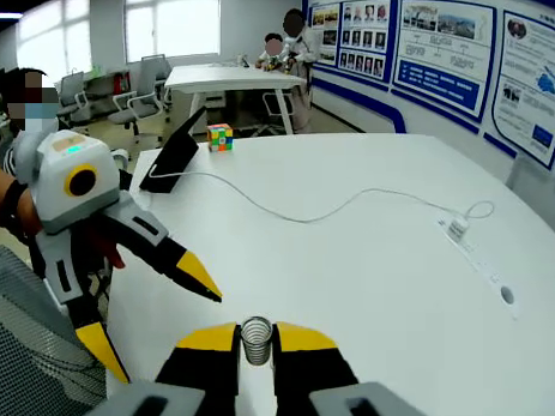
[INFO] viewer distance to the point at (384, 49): 234 centimetres
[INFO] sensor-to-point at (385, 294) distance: 31 centimetres
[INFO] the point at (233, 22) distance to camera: 339 centimetres
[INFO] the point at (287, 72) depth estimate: 232 centimetres
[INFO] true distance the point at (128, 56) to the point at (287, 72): 287 centimetres
